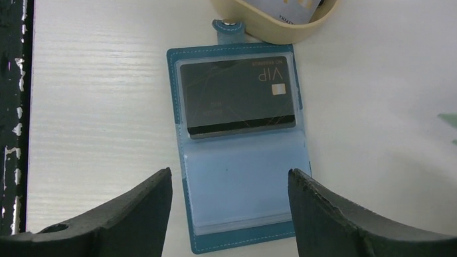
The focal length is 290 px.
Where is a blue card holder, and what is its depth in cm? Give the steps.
Position in the image: (238, 161)
Edges: (229, 44), (255, 243)
Size in pixels = √((255 − 229)² + (243 − 44)²) = 201 px
Physical size ≈ 15.5 cm
Distance = focal length × physical size / size in pixels = 290 × 15.5 / 201 = 22.4 cm
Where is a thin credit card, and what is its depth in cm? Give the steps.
Position in the image: (236, 90)
Edges: (183, 102), (291, 89)
Size in pixels = √((291 − 183)² + (102 − 89)²) = 109 px
Physical size ≈ 8.5 cm
Distance = focal length × physical size / size in pixels = 290 × 8.5 / 109 = 22.6 cm
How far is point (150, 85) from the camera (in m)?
0.221
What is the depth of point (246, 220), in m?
0.215
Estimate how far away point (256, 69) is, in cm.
22.5
